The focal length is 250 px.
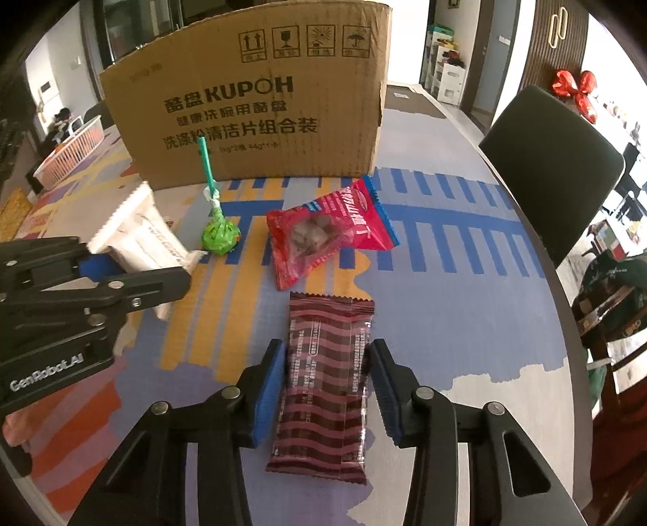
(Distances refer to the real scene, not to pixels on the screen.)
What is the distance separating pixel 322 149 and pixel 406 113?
23.3 centimetres

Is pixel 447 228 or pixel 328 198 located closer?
pixel 328 198

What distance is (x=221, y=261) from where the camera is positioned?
0.159 metres

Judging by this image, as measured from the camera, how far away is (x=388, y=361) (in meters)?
0.095

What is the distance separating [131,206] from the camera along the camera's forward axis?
0.328 ft

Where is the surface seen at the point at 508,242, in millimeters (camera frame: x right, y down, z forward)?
(153, -30, 169)

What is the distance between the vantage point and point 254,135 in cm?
16.5

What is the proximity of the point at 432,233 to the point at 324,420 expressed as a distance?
14.5 centimetres

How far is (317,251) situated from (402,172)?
5.22 inches

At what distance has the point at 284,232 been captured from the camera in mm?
147

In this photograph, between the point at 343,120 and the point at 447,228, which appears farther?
the point at 447,228

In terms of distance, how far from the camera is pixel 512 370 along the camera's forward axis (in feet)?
0.379

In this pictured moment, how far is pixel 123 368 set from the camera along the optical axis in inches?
4.53

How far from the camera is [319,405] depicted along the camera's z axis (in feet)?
0.341

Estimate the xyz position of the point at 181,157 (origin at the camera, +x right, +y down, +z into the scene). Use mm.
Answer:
(-130, -108, 176)

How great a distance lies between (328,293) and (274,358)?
0.057m

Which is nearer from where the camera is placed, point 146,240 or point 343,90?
point 146,240

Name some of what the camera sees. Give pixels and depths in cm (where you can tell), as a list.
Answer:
- maroon striped snack bar (328, 320): 12.8 cm
- dark chair (554, 162)
- basket (73, 154)
- cardboard box (251, 101): 13.7 cm
